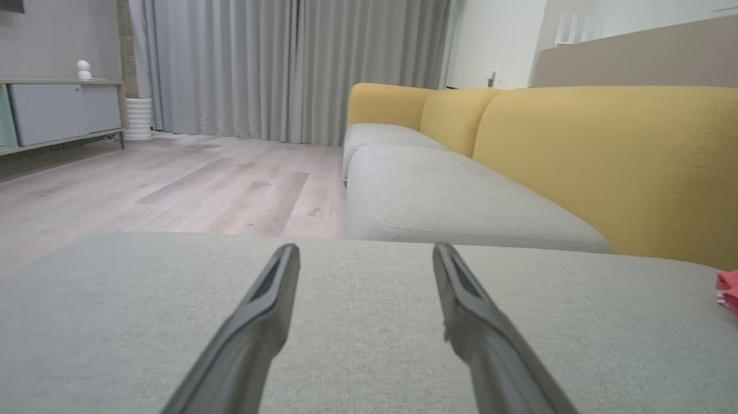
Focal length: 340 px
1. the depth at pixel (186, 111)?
Approximately 3548 mm.
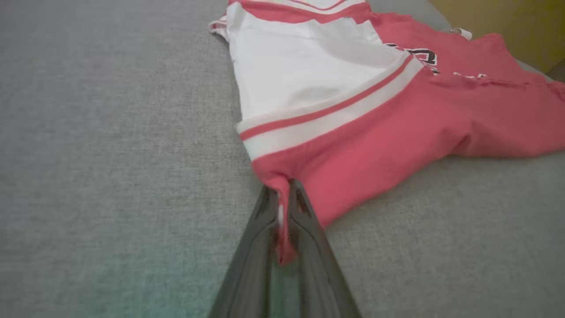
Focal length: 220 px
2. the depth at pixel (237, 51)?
Approximately 149 mm.
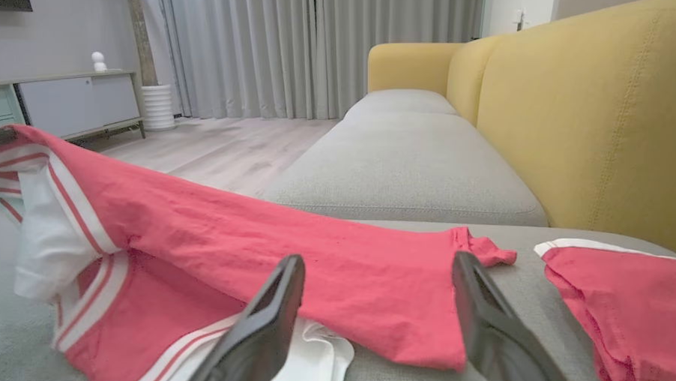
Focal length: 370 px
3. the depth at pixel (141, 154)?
Approximately 2548 mm.
